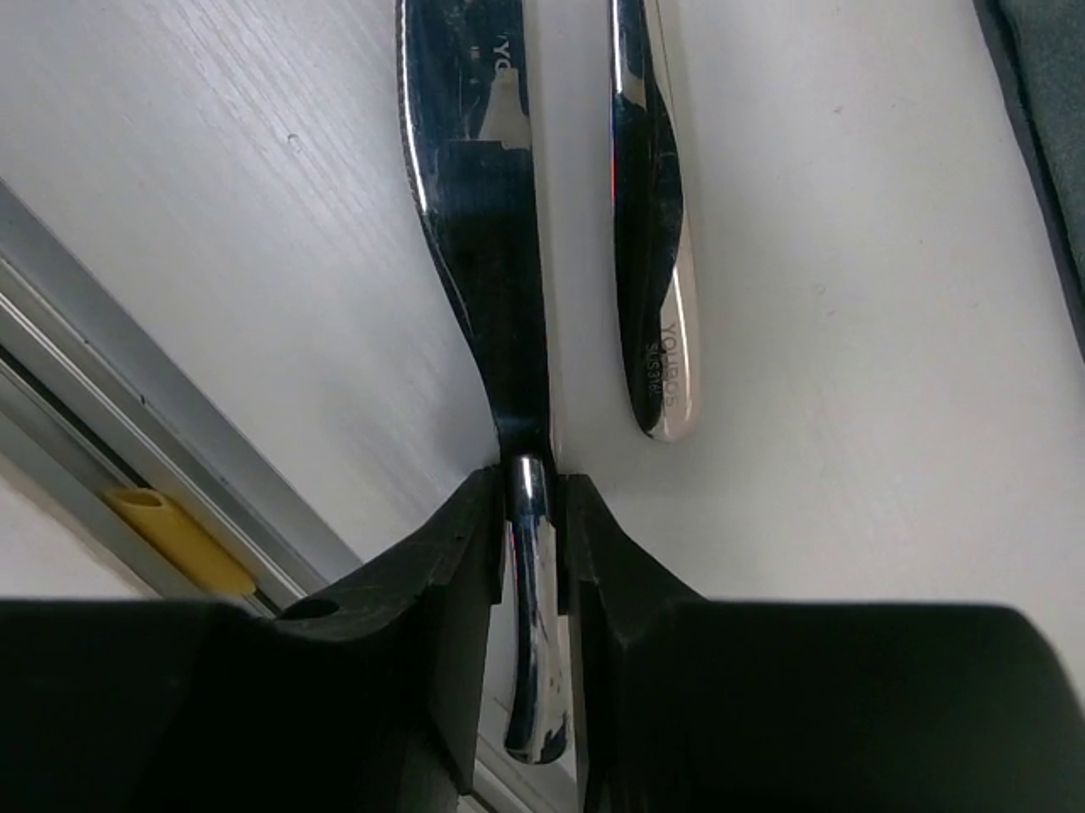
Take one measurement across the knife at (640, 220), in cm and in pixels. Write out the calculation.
True span ≈ 1.3 cm
Edge pixels: (614, 222), (687, 217)
Apparent span = √((687 − 614)² + (222 − 217)²) = 73 px
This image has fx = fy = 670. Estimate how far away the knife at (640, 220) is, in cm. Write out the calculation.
Distance = focal length × true span / apparent span = 670 × 1.3 / 73 = 11.9 cm
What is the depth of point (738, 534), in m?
0.15
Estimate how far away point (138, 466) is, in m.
0.15
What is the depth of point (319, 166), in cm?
11.9
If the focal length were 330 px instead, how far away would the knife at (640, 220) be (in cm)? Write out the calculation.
Distance = focal length × true span / apparent span = 330 × 1.3 / 73 = 5.9 cm
